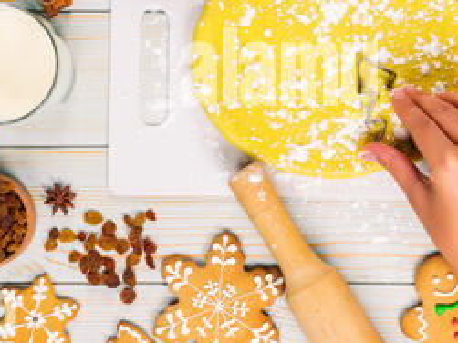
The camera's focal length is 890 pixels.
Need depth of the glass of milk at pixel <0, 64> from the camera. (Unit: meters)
about 0.610 m

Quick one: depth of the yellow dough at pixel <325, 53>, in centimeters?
about 65.1 cm

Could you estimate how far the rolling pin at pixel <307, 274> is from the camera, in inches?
about 25.1 in

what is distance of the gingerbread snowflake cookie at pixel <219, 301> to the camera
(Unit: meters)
about 0.654 m

